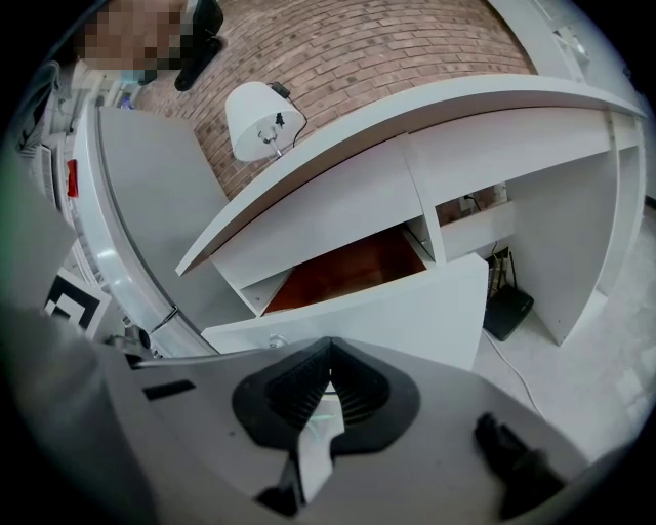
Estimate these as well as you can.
The depth at the point at (384, 205) is 0.144 m.
Comparing how far the point at (415, 165) and the point at (219, 299) are from the camera, the farther is the point at (219, 299).
The point at (261, 203) and the point at (351, 306) sit about 0.114 m from each other.
